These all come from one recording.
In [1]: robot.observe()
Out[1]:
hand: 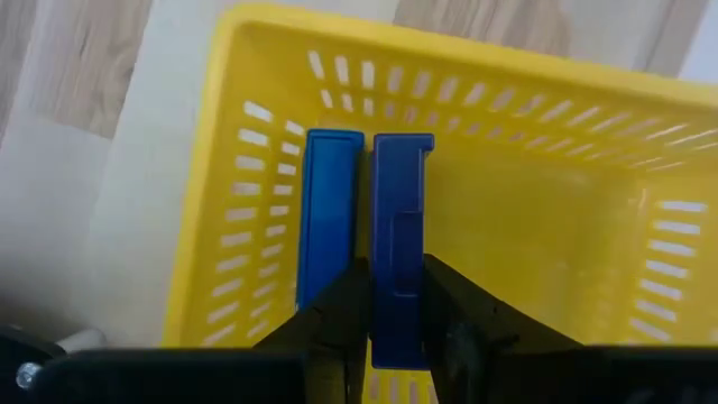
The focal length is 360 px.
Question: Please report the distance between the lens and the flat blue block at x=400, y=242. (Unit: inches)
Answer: 3.7

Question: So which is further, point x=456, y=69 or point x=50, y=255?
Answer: point x=50, y=255

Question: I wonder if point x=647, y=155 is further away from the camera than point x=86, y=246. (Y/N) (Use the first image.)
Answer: N.

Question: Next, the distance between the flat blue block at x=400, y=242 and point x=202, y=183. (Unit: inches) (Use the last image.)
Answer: 1.9

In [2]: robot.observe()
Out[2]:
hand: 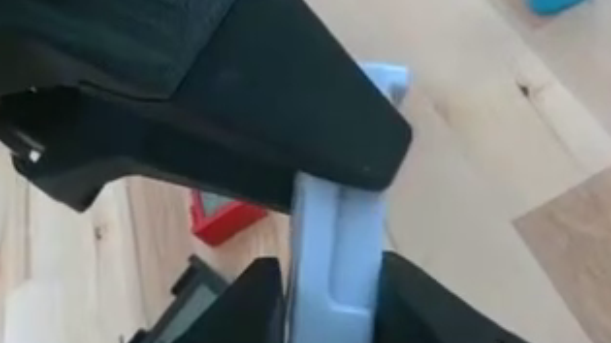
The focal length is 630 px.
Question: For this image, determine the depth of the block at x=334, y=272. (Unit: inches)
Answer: 3.8

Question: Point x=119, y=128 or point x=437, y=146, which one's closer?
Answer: point x=119, y=128

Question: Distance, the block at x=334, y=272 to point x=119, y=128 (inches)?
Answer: 2.7

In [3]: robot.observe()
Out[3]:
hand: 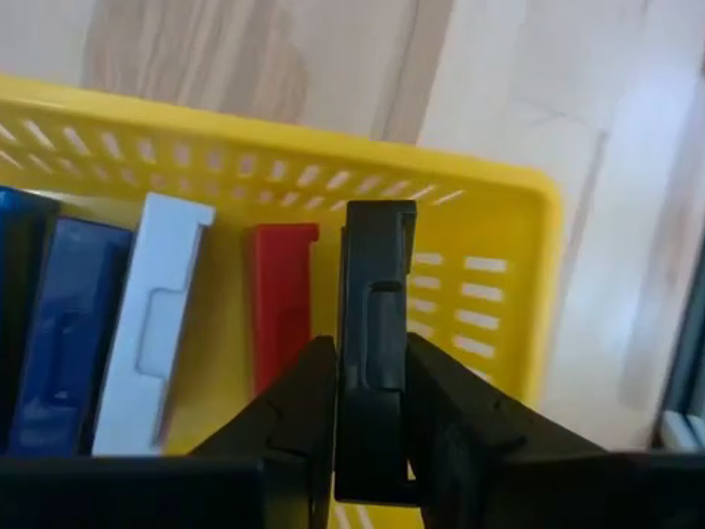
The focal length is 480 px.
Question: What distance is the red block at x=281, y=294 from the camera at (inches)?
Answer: 4.8

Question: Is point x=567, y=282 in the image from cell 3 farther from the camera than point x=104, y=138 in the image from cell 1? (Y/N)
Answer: Y.

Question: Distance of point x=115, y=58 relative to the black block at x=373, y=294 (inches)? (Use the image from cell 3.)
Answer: 4.2

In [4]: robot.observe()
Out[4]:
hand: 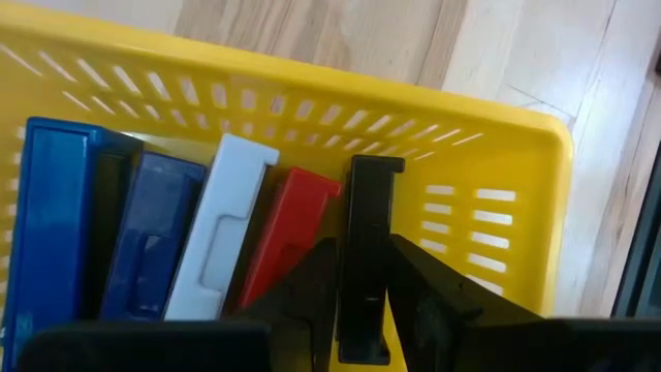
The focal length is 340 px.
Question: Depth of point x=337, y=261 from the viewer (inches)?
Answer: 3.5

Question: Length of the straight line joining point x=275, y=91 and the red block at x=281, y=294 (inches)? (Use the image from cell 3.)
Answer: 2.6

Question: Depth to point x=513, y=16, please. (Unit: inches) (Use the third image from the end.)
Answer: 11.1

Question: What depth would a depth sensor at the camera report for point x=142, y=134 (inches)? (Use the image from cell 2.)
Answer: 5.5

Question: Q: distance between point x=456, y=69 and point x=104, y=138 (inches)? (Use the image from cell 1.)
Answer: 5.4

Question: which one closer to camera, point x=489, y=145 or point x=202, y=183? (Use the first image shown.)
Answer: point x=202, y=183

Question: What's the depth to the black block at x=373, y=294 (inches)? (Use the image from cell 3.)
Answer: 3.5

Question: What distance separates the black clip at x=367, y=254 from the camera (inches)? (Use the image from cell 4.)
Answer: 3.7

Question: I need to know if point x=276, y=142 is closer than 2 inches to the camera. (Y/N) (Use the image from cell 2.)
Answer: N.

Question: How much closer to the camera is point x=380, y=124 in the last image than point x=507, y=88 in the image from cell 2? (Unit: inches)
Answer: 6.9

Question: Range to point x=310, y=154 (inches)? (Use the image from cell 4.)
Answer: 4.8

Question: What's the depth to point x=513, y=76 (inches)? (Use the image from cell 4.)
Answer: 5.9

